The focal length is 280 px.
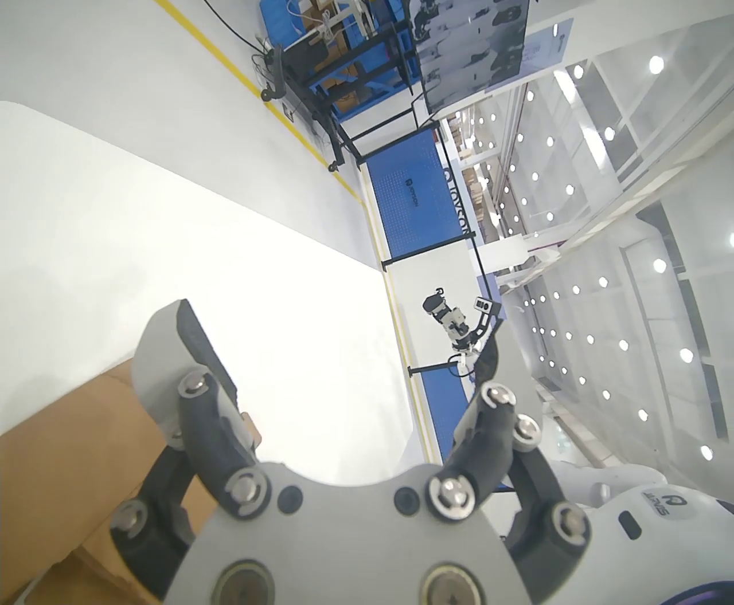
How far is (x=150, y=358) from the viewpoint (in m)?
0.083

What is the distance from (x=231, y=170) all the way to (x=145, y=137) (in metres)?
0.441

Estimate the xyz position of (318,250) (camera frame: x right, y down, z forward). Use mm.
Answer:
(-69, -123, 593)

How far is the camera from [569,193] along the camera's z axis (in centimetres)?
475.9

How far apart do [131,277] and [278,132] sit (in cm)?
209.6

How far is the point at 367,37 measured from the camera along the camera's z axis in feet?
6.430

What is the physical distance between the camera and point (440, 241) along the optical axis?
3.394 m

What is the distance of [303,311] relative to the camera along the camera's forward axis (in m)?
0.483

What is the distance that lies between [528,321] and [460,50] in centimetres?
633.9

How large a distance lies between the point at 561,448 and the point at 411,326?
4672mm

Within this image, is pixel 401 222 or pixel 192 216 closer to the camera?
pixel 192 216

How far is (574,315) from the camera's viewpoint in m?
5.982

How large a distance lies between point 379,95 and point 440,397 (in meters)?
3.505

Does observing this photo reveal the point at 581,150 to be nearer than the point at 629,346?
Yes

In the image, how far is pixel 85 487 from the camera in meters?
0.158

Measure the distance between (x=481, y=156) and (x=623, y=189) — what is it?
7.943 feet

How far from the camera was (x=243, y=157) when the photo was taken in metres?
1.473

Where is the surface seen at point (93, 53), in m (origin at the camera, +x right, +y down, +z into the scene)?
(-0.878, -0.868, 0.811)

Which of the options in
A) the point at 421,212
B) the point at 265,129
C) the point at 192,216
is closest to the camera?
the point at 192,216

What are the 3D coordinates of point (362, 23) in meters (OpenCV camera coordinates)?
(0.086, -2.107, 1.906)

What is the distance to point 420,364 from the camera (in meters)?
3.519

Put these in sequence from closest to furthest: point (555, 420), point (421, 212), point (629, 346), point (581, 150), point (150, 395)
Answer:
point (150, 395) → point (421, 212) → point (581, 150) → point (629, 346) → point (555, 420)

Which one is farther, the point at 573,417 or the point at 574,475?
the point at 573,417
